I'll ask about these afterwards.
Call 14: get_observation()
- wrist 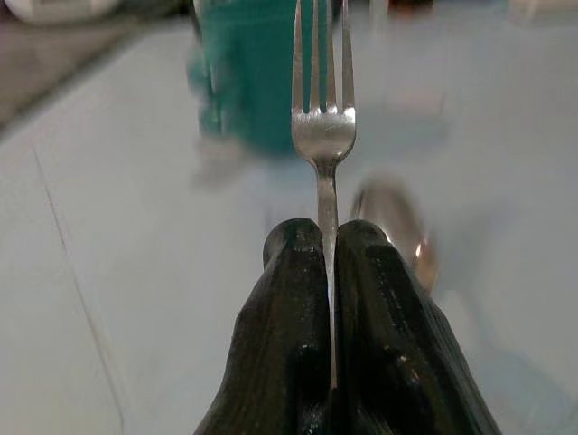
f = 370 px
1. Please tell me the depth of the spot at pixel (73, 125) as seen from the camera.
0.323 metres
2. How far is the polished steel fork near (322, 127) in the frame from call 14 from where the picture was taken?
0.122 metres
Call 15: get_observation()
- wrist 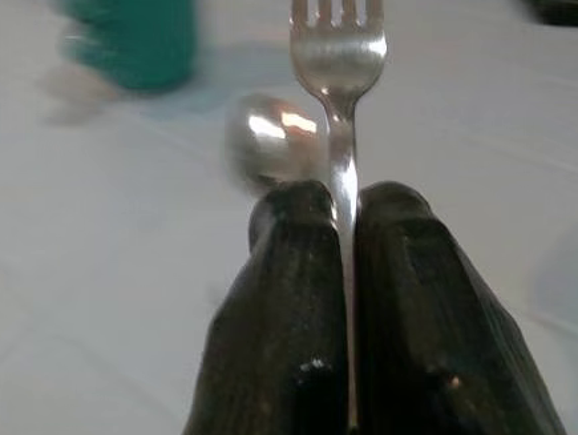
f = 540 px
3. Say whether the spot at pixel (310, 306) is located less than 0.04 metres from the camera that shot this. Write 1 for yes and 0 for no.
0
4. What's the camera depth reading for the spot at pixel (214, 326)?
0.067 metres
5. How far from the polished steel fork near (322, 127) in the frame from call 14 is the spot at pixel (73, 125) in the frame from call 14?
0.289 metres
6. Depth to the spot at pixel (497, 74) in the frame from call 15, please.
0.376 metres
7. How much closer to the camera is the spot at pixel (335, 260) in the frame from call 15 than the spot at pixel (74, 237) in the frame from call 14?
0.131 metres
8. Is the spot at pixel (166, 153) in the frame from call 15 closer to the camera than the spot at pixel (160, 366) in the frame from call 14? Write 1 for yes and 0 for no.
0
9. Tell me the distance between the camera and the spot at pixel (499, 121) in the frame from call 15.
0.319 metres
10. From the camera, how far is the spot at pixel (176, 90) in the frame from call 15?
0.346 metres
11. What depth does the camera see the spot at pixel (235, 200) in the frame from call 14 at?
0.213 metres
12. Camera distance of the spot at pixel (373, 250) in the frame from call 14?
0.075 metres
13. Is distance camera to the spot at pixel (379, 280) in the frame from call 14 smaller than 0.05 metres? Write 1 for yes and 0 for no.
0
